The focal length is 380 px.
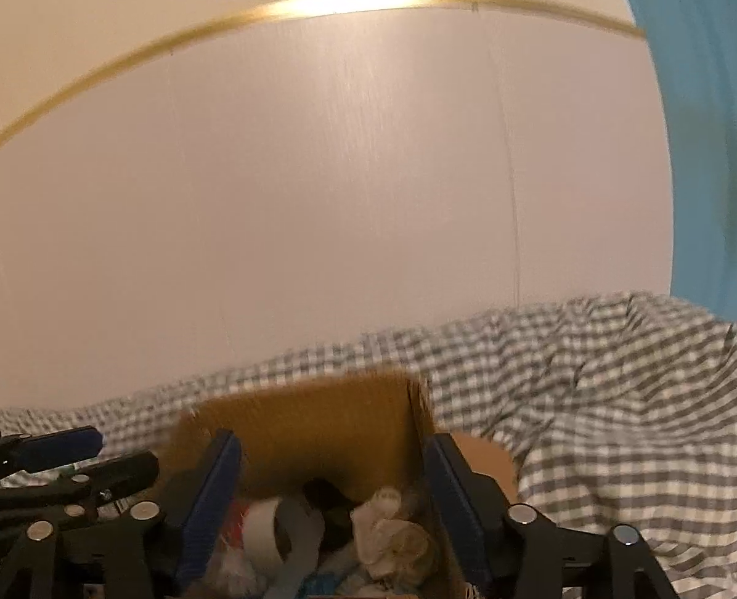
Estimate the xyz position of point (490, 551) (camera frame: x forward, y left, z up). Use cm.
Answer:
(6.0, -2.6, -4.9)

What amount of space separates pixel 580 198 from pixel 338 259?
1.019ft

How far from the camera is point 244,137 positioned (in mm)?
373

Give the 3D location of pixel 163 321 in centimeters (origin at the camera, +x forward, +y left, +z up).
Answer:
(42.6, 25.8, -2.4)

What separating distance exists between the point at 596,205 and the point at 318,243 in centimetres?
34.9

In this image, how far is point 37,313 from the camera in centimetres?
37.9

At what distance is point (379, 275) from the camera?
17.47 inches

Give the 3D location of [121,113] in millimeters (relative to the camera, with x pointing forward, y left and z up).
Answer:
(331, 278, 230)

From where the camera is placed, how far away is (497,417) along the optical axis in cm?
36.4

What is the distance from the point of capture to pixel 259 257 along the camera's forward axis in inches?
16.80

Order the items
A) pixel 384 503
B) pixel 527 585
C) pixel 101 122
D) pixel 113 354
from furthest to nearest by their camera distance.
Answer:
pixel 113 354 → pixel 101 122 → pixel 384 503 → pixel 527 585

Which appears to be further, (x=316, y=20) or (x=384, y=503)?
(x=316, y=20)

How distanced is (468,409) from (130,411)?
0.39 m

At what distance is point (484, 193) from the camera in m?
0.41

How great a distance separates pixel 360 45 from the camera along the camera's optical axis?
1.150ft

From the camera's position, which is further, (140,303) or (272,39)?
(140,303)

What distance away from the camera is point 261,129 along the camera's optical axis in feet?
1.22

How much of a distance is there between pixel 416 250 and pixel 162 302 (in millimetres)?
316

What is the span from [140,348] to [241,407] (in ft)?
0.80

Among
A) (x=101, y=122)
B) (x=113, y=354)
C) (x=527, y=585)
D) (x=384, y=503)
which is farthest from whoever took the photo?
(x=113, y=354)

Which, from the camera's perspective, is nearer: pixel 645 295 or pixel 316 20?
pixel 316 20

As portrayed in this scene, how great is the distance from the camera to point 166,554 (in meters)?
0.05

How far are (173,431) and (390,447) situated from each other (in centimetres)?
18.9
